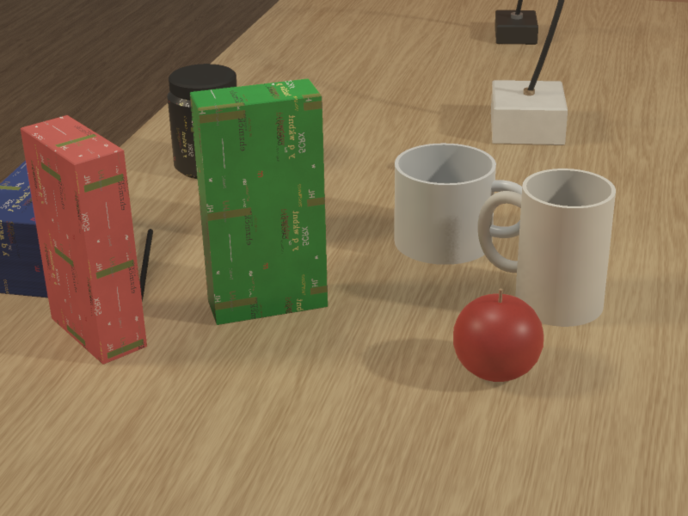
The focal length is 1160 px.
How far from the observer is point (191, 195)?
1.117 meters

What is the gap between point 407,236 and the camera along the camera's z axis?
0.994m

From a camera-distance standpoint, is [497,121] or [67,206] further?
[497,121]

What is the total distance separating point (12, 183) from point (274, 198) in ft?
0.843

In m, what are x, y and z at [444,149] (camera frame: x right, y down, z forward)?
(0.089, -0.097, 1.028)

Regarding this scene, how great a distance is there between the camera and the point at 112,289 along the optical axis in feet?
2.768

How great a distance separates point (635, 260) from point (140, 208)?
0.457m

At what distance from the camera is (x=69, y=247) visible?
0.842 m

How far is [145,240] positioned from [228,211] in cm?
19.6

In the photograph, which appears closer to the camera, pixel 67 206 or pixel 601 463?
pixel 601 463

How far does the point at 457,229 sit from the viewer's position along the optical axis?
97.4 cm

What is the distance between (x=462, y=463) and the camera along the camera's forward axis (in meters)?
0.757

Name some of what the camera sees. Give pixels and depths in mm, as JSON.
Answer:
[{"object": "box", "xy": [261, 199], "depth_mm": 869}]

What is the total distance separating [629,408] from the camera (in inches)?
31.73

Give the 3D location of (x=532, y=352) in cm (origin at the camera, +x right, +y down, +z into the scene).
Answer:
(13.2, 6.6, 81.1)

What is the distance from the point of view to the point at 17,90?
368.9 cm

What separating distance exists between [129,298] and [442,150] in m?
0.326

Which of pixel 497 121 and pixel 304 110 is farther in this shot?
pixel 497 121
